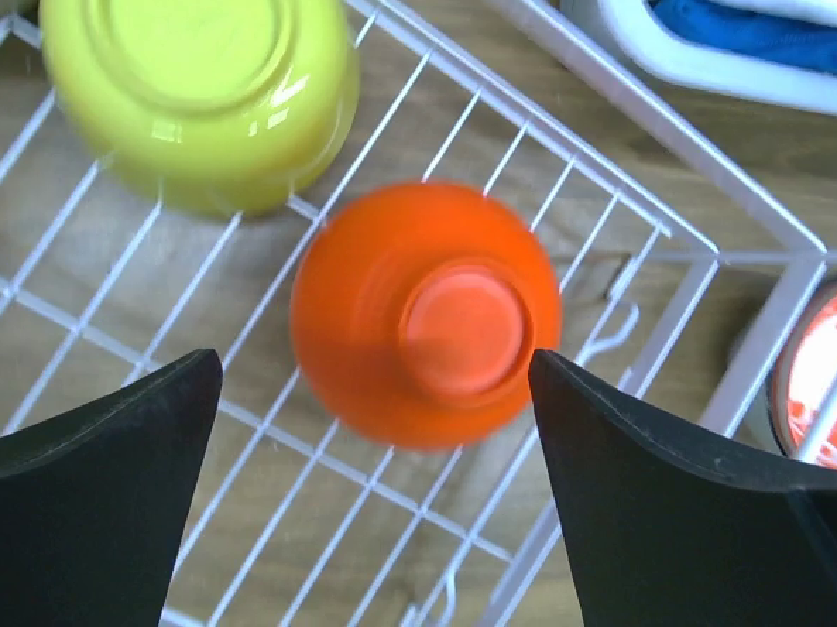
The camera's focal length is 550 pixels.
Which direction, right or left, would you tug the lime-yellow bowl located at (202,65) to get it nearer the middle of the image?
right
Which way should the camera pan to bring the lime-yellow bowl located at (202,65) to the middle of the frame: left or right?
left
